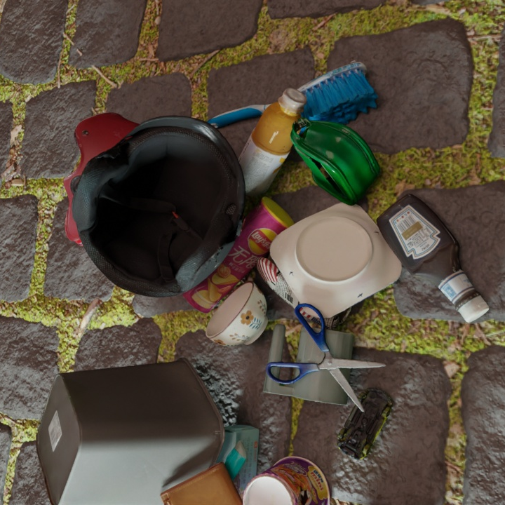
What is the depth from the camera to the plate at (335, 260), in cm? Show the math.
Edge pixels: (286, 283), (380, 231)
Actual span across the view ~ 15.8 cm
Span in the image = sqrt((380 - 286)**2 + (283 - 231)**2) = 107 px
Focal length ~ 640 px
Depth = focal length * actual span / span in the image = 640 * 15.8 / 107 = 94.5 cm
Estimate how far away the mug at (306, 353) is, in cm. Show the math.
Edge pixels: (270, 346), (352, 357)
Actual span across the view ~ 12.1 cm
Span in the image = sqrt((352 - 270)**2 + (357 - 346)**2) = 83 px
Depth = focal length * actual span / span in the image = 640 * 12.1 / 83 = 93.3 cm
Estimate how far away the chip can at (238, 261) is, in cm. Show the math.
Edge pixels: (280, 206), (194, 308)
Actual span across the view ~ 22.0 cm
Span in the image = sqrt((280 - 194)**2 + (308 - 206)**2) = 133 px
Depth = focal length * actual span / span in the image = 640 * 22.0 / 133 = 105.9 cm
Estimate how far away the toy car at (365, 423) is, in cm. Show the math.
Edge pixels: (382, 390), (347, 454)
Actual span across the view ~ 10.5 cm
Span in the image = sqrt((382 - 347)**2 + (454 - 390)**2) = 73 px
Depth = focal length * actual span / span in the image = 640 * 10.5 / 73 = 92.1 cm
